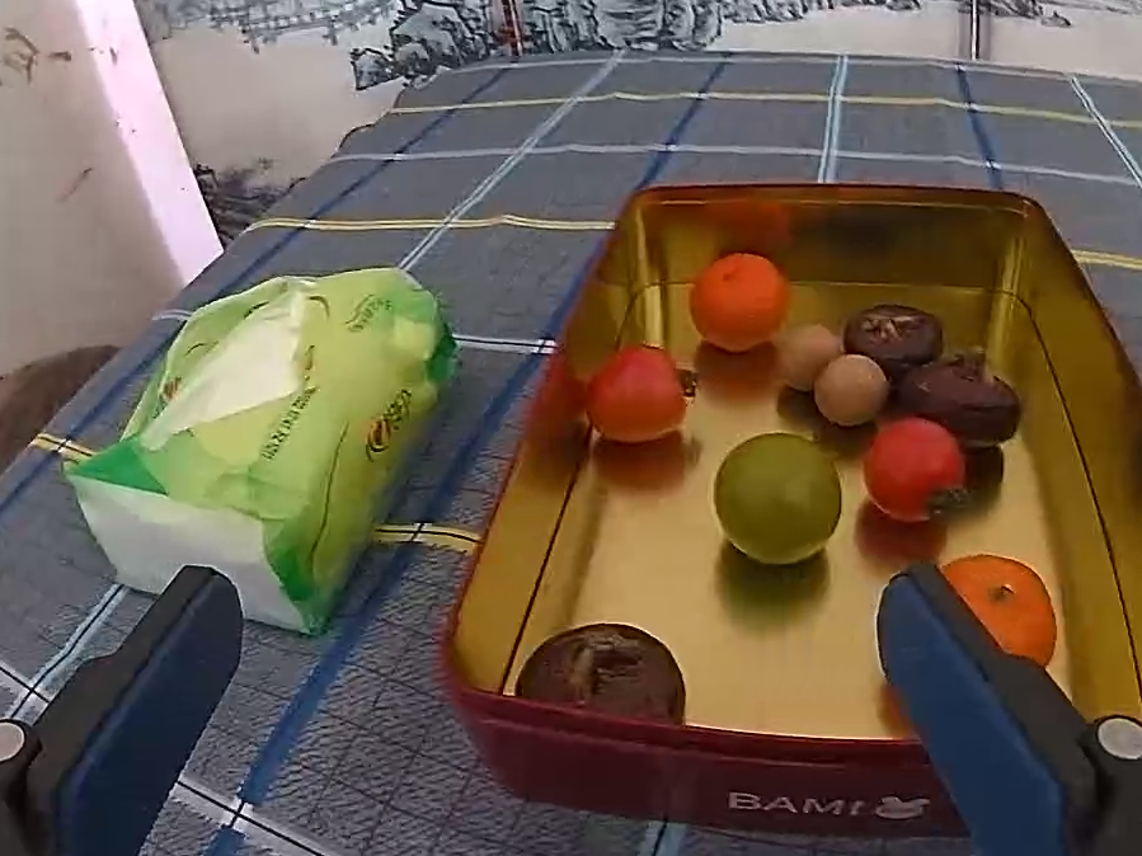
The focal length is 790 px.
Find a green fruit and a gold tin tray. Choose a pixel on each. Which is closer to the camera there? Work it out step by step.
Green fruit: pixel (779, 487), depth ≈ 20.2 cm
Gold tin tray: pixel (602, 532), depth ≈ 23.9 cm
Depths: 20.2 < 23.9
Closer: green fruit
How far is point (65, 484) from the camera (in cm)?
30.0
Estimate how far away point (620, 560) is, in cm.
23.0
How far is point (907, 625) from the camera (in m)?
0.098
